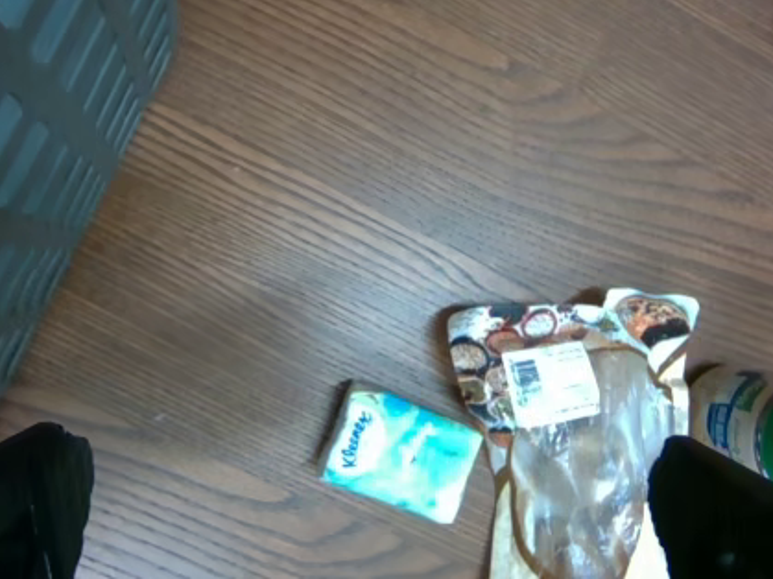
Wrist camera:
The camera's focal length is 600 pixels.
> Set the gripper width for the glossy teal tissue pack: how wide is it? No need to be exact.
2 inches
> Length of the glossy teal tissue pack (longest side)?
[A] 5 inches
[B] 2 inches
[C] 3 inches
C
